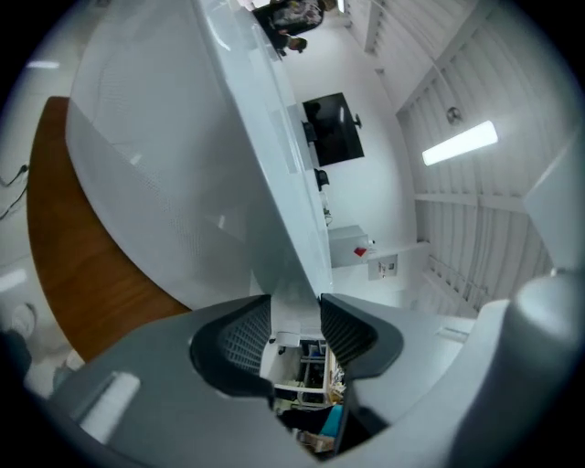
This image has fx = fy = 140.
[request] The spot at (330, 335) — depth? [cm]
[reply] 8.1 centimetres
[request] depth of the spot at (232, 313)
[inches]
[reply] 2.6 inches
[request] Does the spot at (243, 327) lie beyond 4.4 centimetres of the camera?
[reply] yes
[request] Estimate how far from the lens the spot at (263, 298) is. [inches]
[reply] 3.6 inches
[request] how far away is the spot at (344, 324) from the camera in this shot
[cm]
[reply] 6.9 centimetres
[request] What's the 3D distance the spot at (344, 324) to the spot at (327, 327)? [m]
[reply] 0.023 metres
